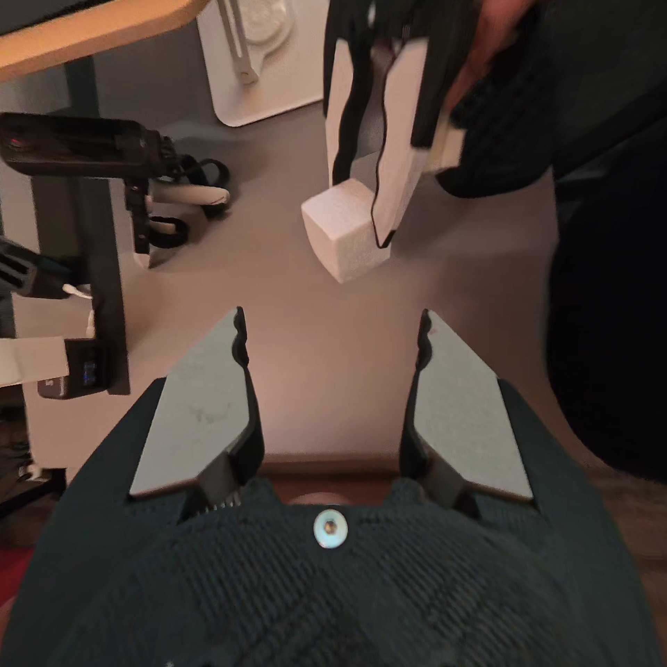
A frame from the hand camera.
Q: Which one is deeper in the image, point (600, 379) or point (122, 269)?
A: Point (122, 269) is the more distant one.
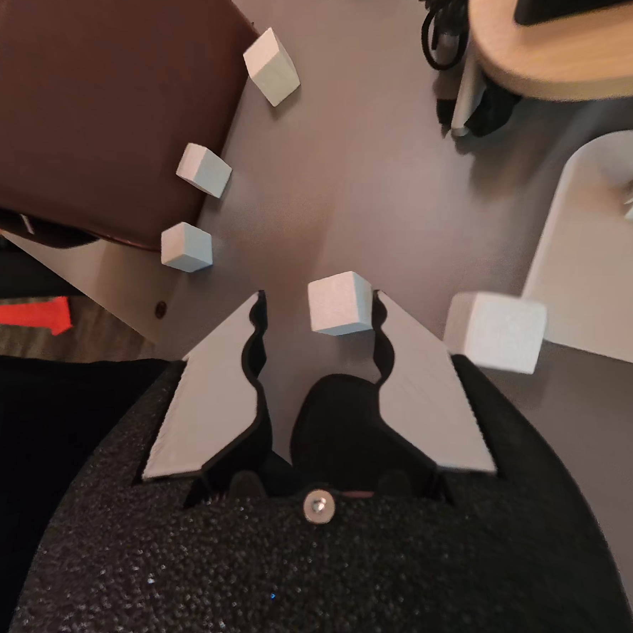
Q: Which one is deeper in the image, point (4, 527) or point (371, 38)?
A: Point (371, 38) is the more distant one.
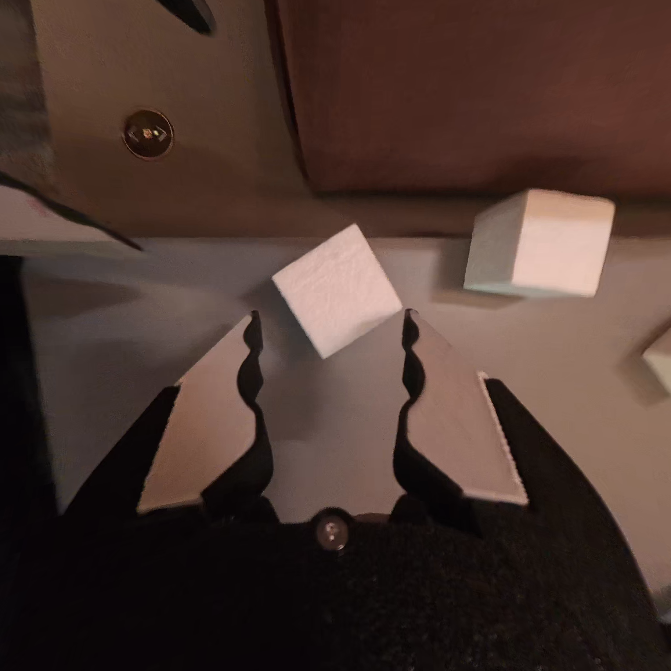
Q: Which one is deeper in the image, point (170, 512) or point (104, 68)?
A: Point (104, 68) is the more distant one.
